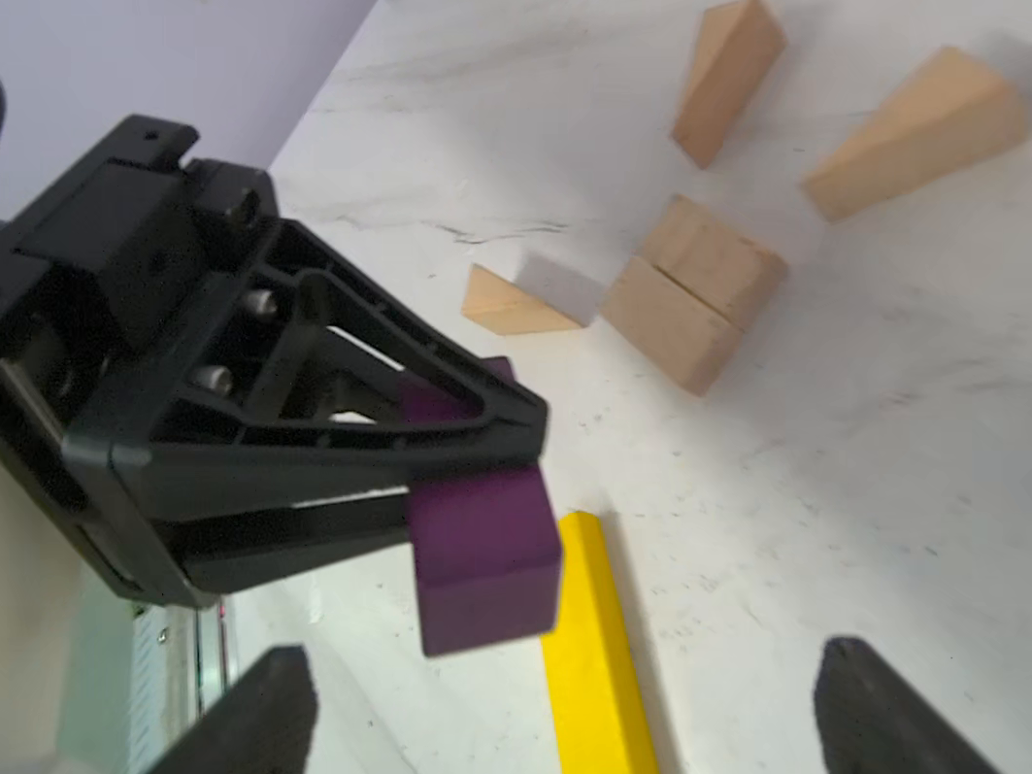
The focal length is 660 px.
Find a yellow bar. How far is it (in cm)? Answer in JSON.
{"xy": [610, 765], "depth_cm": 21.1}
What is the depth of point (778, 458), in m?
0.228
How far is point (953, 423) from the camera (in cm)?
19.7
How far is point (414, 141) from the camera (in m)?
0.509
